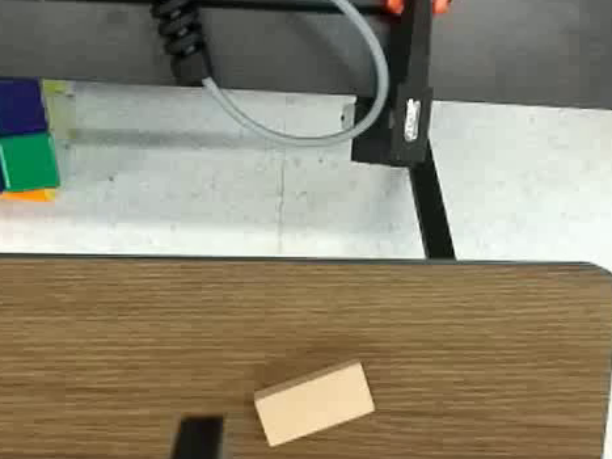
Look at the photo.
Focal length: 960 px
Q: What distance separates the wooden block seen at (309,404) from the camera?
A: About 51.9 centimetres
